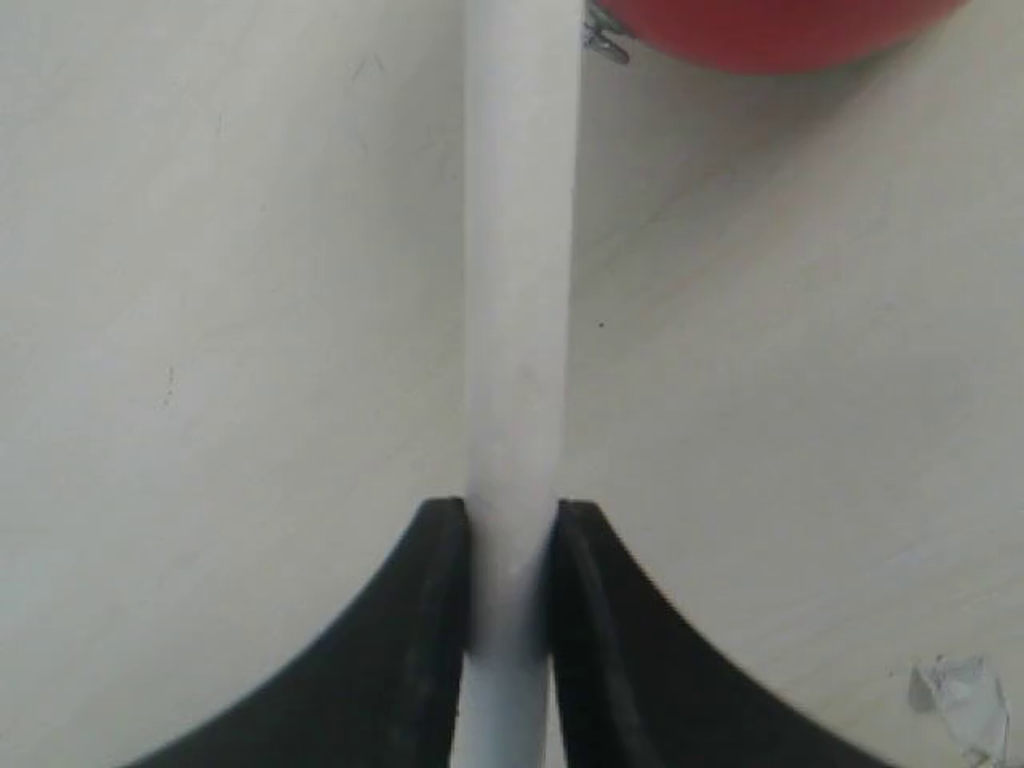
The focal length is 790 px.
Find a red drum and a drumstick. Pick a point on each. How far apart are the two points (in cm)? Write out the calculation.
Red drum: at (741, 36), depth ≈ 18.2 cm
Drumstick: at (520, 40), depth ≈ 8.7 cm
Offset in the image plane ≈ 6.4 cm
Depth offset = 18.2 − 8.7 = 9.5 cm
Straight-line distance = √(offset in the image plane² + depth offset²) = √(6.4² + 9.5²) = 11.5 cm
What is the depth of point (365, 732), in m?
0.062
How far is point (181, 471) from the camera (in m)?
0.357
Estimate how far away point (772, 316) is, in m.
0.248
